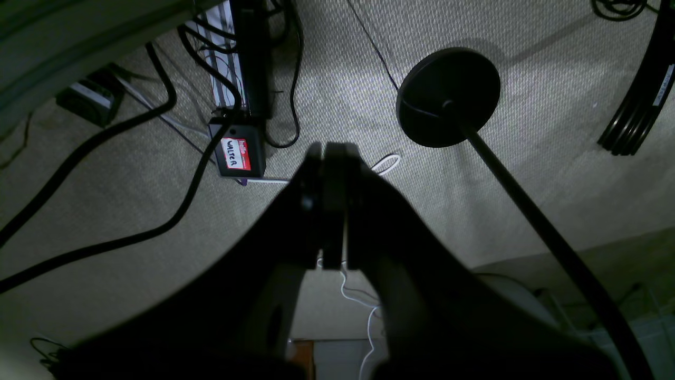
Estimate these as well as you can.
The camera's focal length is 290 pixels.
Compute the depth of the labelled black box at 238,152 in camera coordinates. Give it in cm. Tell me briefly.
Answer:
Looking through the camera, the labelled black box at 238,152 is about 59.3 centimeters away.
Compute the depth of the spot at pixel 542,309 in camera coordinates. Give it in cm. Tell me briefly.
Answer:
Looking through the camera, the spot at pixel 542,309 is about 108.6 centimeters away.
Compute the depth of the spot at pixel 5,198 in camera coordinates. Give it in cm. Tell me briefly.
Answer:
Looking through the camera, the spot at pixel 5,198 is about 73.6 centimeters away.
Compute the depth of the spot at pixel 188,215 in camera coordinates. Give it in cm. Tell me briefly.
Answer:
Looking through the camera, the spot at pixel 188,215 is about 82.0 centimeters away.
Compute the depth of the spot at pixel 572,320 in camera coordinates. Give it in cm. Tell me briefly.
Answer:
Looking through the camera, the spot at pixel 572,320 is about 140.1 centimeters away.
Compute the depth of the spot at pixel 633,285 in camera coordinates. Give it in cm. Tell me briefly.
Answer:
Looking through the camera, the spot at pixel 633,285 is about 126.3 centimeters away.
